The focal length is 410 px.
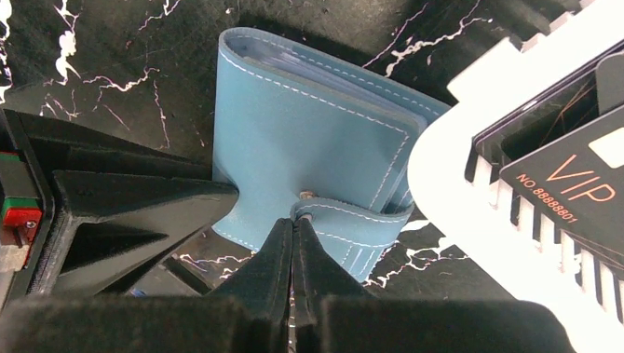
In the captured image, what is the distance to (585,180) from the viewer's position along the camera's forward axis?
10.9 centimetres

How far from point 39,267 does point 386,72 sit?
0.120 m

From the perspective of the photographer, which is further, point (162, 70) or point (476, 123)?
point (162, 70)

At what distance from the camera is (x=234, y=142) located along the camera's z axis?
157 millimetres

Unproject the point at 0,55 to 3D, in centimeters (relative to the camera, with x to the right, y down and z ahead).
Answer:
(-15.6, -6.1, 19.4)

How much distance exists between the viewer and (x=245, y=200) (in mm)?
177

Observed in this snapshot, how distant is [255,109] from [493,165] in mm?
79

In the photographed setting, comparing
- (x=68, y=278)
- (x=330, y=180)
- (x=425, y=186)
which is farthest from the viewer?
(x=330, y=180)

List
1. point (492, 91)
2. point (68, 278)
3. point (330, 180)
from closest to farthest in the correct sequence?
point (492, 91)
point (68, 278)
point (330, 180)

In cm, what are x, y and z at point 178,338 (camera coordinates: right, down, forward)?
(-1.1, 1.3, 3.2)

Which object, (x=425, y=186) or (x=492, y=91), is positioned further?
(x=425, y=186)

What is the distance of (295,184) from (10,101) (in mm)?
177

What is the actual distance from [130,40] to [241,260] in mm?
132

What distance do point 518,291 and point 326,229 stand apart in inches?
2.75

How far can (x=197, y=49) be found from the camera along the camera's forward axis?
15.1cm

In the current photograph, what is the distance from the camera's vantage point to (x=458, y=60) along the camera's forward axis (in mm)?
120

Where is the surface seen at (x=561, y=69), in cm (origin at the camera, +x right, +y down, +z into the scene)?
(4.6, -2.0, 7.5)

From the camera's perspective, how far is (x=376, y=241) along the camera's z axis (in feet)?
0.518

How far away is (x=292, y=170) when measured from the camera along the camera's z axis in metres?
0.154

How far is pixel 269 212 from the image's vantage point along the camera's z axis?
0.176 m

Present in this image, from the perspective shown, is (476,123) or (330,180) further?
(330,180)

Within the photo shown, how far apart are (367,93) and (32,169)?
104 millimetres

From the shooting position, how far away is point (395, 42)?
0.406ft
